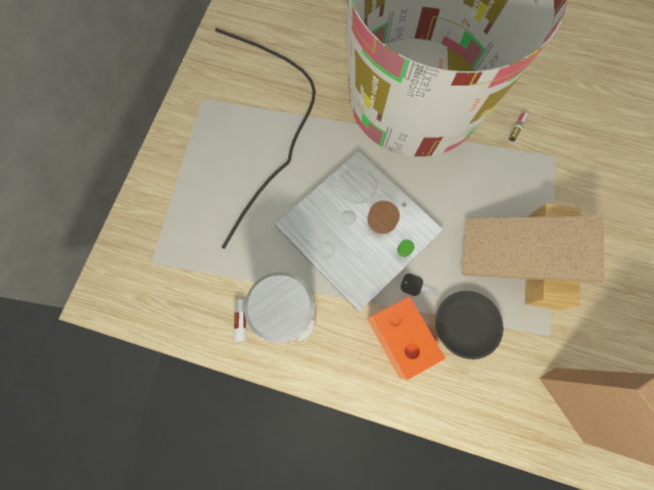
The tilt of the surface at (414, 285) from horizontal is 0 degrees.
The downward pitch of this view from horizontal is 75 degrees.
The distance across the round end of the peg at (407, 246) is 0.7 inches.
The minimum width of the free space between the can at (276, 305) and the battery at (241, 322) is 0.8 inches.
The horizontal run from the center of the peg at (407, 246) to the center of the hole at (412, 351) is 4.8 inches.
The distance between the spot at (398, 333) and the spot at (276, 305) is 5.6 inches.
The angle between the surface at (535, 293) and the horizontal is 90 degrees.
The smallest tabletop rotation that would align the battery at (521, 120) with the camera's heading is 29 degrees.
